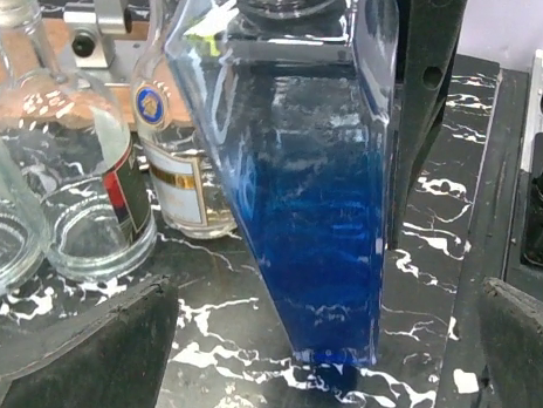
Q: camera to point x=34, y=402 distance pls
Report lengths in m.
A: 0.083
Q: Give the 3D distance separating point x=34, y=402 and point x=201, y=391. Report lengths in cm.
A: 30.5
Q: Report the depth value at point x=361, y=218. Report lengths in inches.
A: 7.0
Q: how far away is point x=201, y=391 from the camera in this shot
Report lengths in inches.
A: 14.5
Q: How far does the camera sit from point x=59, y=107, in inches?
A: 13.8
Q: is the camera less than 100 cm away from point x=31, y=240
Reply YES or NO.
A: YES
